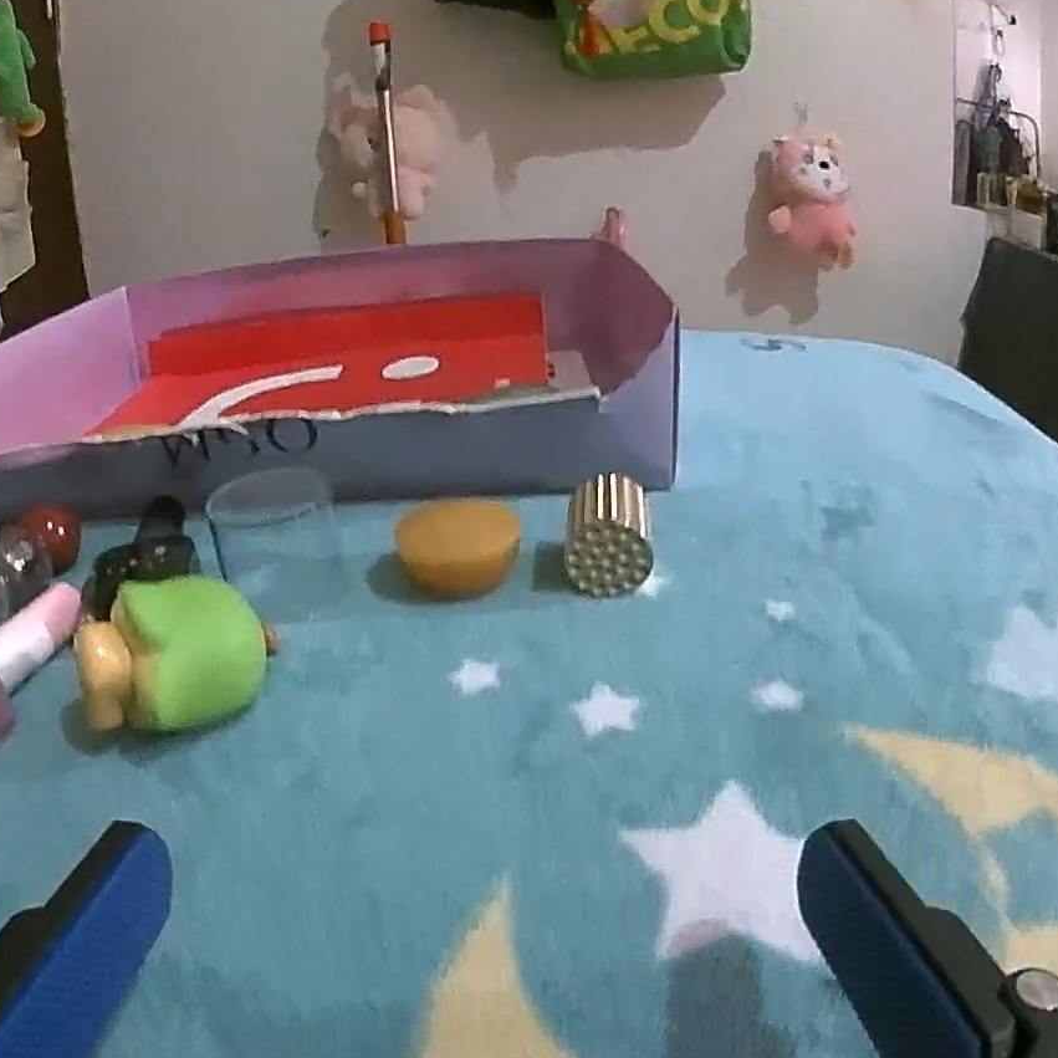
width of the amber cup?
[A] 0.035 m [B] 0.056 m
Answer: [A]
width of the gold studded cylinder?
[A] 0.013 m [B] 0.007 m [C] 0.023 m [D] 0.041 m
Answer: [C]
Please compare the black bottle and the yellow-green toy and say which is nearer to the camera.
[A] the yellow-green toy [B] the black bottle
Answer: [A]
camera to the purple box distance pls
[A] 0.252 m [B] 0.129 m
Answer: [A]
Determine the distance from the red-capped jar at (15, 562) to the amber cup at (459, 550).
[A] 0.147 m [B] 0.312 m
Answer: [A]
